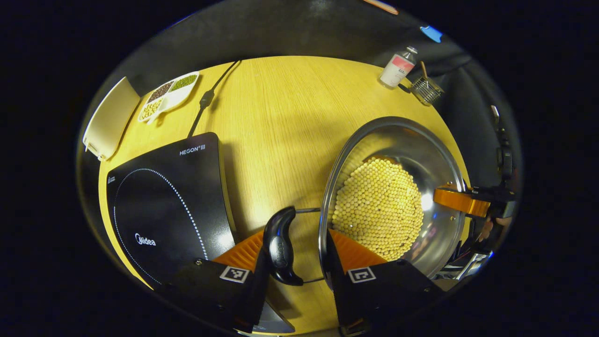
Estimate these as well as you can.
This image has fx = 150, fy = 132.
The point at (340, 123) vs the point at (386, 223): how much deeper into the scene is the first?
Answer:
Approximately 0.055 meters.
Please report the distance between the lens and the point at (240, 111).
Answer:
Approximately 0.197 meters.
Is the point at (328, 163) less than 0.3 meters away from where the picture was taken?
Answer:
Yes.
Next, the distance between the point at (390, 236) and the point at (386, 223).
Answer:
Approximately 0.022 meters.
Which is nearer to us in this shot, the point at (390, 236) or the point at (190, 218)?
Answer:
The point at (190, 218).
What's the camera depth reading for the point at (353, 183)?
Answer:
Approximately 0.173 meters.
